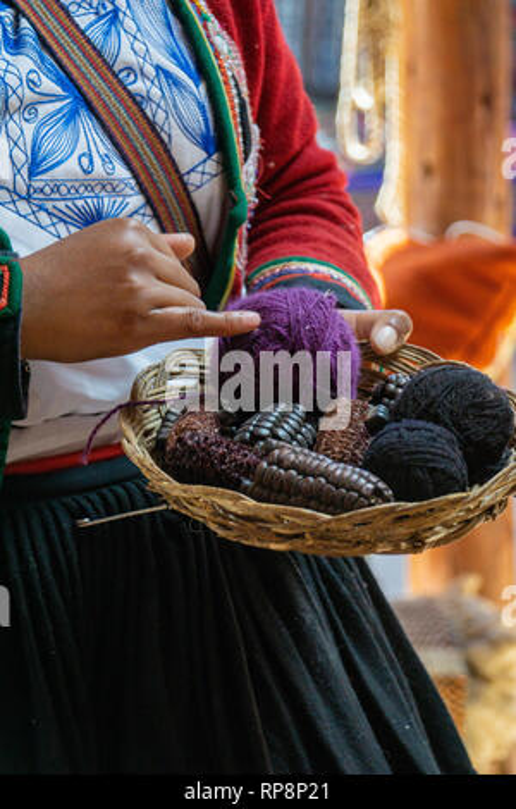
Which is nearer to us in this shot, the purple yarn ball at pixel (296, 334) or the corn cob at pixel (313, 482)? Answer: corn cob
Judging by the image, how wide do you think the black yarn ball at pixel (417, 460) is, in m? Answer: 0.07
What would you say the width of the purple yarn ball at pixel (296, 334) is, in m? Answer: 0.09
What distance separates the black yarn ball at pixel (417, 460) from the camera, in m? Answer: 0.92
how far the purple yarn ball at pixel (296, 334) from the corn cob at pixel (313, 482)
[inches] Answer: 7
